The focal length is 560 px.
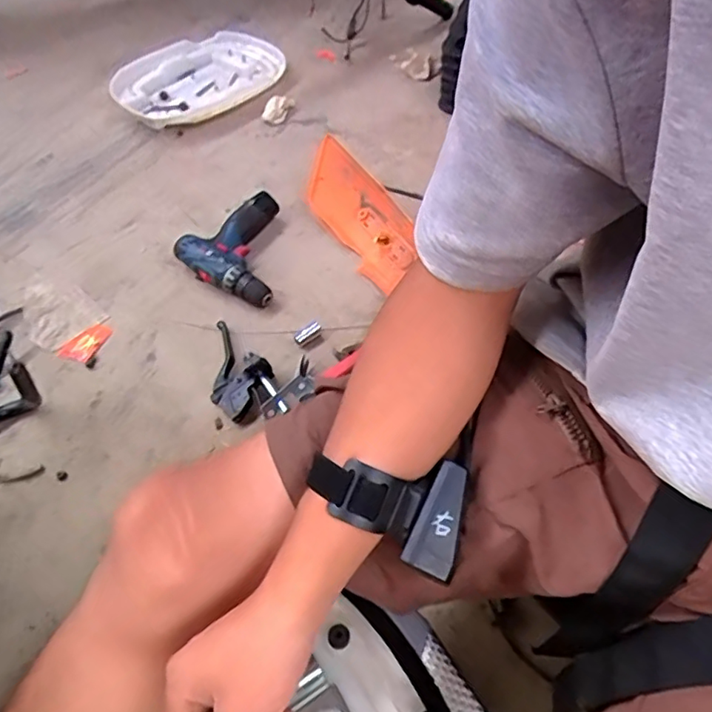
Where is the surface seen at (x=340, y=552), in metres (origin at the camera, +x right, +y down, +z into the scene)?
(-0.009, 0.116, 0.332)

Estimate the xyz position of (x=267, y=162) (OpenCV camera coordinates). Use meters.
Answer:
(-0.168, -0.369, 1.082)

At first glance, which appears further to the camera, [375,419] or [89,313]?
[89,313]

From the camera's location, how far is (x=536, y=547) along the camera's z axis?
1.146 feet

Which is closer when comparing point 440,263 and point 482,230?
point 482,230

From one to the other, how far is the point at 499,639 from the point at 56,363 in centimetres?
68.6

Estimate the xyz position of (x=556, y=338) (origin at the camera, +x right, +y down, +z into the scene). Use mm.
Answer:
(135, -12, 380)

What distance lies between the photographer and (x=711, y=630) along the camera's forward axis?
1.037ft

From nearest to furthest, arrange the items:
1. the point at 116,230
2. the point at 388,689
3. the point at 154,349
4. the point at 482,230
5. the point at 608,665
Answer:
the point at 482,230, the point at 608,665, the point at 388,689, the point at 154,349, the point at 116,230

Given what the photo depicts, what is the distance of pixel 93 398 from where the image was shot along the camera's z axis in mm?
787

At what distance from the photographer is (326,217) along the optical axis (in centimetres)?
97.2

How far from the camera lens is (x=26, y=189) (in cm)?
111.4

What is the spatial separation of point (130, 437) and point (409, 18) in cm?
117.6

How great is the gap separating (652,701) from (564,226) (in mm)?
285

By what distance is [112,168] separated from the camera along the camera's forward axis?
3.752 feet

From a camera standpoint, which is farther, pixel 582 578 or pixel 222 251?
pixel 222 251

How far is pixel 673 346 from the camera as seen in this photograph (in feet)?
0.824

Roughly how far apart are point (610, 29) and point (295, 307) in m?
0.683

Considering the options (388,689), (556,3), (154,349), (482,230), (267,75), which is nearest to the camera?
(556,3)

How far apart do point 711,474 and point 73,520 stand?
674 mm

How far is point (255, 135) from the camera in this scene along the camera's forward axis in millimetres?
1161

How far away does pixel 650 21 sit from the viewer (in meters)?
0.213

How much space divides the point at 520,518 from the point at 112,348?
682 millimetres
